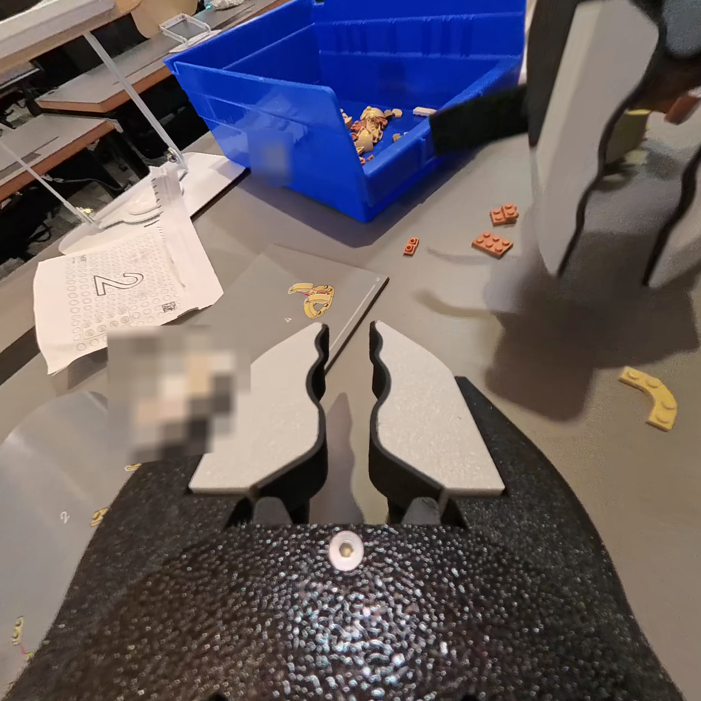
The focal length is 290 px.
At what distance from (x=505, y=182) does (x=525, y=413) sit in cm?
21.0

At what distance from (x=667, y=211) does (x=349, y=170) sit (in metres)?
0.222

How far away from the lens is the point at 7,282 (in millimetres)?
357

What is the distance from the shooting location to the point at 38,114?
1492 millimetres

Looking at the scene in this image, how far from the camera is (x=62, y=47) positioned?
149.8cm

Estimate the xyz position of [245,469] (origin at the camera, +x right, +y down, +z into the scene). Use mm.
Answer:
(-24, 27, 66)

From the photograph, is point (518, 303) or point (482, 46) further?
point (482, 46)

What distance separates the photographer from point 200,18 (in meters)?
1.629

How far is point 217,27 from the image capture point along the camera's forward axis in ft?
4.641

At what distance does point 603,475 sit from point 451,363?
0.086 meters

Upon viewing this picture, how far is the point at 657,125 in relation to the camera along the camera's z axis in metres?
0.251

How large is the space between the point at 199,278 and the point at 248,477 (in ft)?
0.850

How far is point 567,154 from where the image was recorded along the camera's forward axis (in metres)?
0.117

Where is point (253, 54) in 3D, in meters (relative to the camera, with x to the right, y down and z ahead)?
(-0.117, -0.358, 0.356)

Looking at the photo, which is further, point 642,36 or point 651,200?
point 651,200

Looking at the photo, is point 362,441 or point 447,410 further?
point 362,441

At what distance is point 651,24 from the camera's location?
0.093m

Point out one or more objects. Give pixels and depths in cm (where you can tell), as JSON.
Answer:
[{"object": "white paper bag", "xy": [114, 292], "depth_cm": 27.3}, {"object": "instruction booklet", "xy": [303, 299], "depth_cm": 23.0}, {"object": "blue bin", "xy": [288, 98], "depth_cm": 20.7}, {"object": "clear stand", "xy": [125, 212]}]
